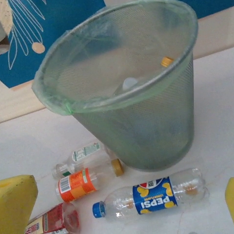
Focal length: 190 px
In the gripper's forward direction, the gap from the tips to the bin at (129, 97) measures 0.139 meters.
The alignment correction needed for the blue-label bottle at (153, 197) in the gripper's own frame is 0.045 meters right and 0.222 meters down.
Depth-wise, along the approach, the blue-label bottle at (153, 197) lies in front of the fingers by 0.182 meters.
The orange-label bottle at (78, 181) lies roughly 0.371 meters from the fingertips.
